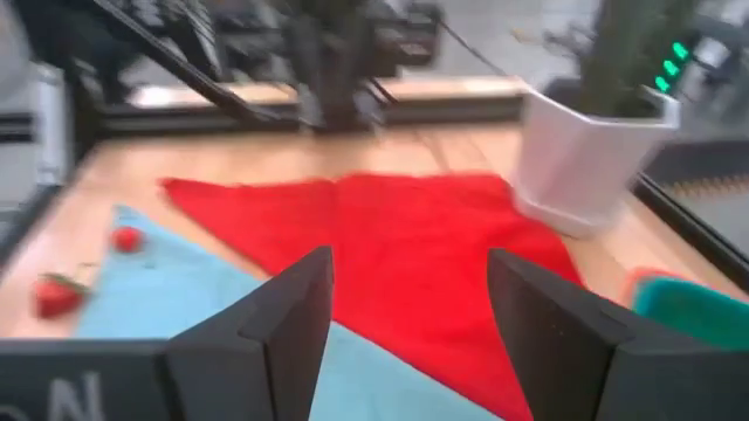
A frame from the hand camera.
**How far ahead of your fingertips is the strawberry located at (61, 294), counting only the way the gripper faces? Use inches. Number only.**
6.8

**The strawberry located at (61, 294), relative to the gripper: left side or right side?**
left

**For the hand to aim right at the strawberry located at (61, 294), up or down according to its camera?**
down

